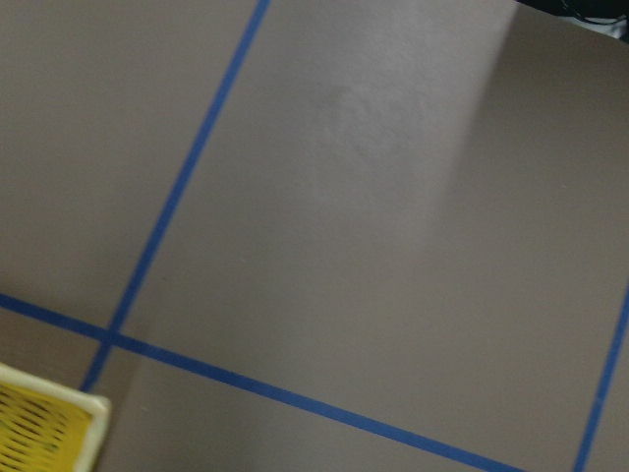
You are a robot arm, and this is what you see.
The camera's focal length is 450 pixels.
Depth to the point at (370, 57), please.
(A) 205mm
(B) 823mm
(C) 411mm
C

Estimate the camera's range to the point at (487, 46).
(A) 258mm
(B) 422mm
B

camera to the point at (156, 94) distance pls
(A) 391mm
(B) 169mm
(C) 257mm
(D) 594mm
A

More than 200mm between the camera and the point at (171, 416)?
(A) Yes
(B) No
A

How far away does the point at (113, 165) sit from the point where this was shot?
(A) 381mm
(B) 189mm
A

In the actual world, the point at (82, 314) is how far from the point at (171, 416)?
(A) 43mm
(B) 173mm
(C) 109mm
(D) 68mm
C

